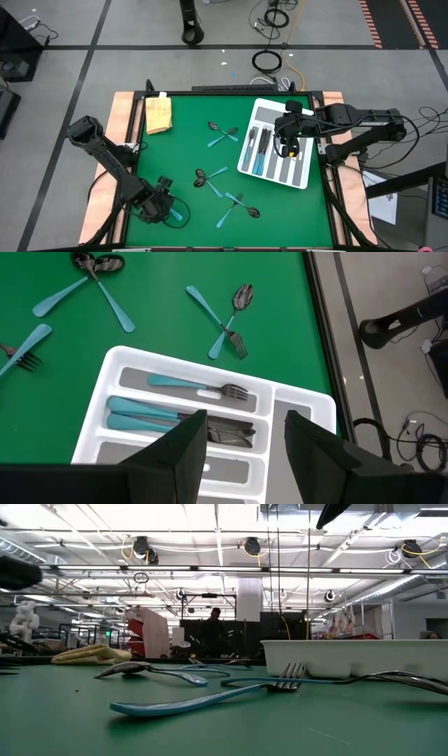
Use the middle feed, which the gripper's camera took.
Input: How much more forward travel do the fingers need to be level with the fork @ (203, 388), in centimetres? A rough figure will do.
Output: about 25 centimetres
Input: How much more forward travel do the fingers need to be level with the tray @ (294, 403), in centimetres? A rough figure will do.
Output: about 29 centimetres
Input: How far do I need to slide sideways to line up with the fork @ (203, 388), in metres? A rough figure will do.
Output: 0.05 metres to the left
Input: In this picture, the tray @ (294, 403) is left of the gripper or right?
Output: right
